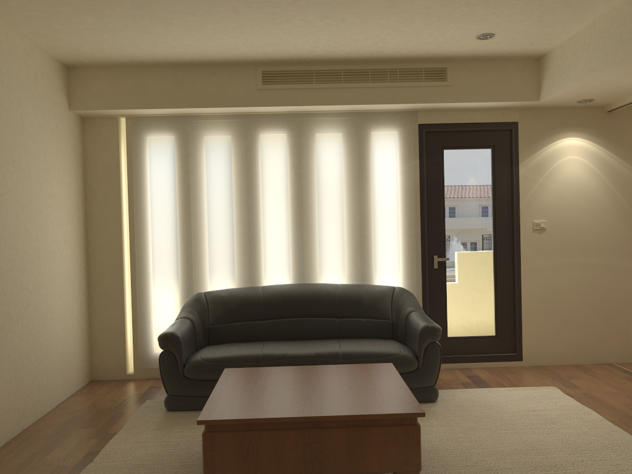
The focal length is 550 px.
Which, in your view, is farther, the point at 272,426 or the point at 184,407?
the point at 184,407

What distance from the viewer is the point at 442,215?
553 centimetres

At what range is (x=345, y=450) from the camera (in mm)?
2874

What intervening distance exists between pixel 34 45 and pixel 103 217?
1.67 meters

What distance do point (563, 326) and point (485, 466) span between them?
9.01 feet

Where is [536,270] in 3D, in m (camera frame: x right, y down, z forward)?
(2.22, 0.34, 5.53)

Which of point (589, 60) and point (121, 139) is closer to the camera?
point (589, 60)

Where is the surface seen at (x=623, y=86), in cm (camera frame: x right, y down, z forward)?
(263, -129, 468)

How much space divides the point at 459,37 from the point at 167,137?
9.39 ft

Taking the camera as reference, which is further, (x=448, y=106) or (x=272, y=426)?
(x=448, y=106)

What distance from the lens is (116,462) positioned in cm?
348

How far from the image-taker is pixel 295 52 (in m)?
4.81

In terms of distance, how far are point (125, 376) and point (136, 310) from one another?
660 mm

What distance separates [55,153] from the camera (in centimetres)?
477

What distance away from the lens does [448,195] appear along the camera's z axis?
5.54 metres

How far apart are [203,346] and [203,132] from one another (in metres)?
2.07

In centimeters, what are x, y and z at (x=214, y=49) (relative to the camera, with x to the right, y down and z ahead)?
(-87, -160, 467)

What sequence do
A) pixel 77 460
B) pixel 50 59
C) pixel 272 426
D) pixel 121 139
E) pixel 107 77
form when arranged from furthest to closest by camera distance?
pixel 121 139 > pixel 107 77 > pixel 50 59 > pixel 77 460 > pixel 272 426

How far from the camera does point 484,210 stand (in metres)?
5.56

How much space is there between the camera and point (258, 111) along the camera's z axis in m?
5.32

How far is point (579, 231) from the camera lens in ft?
18.1

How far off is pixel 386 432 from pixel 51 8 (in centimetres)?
348

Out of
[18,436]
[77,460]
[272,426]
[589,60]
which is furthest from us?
[589,60]
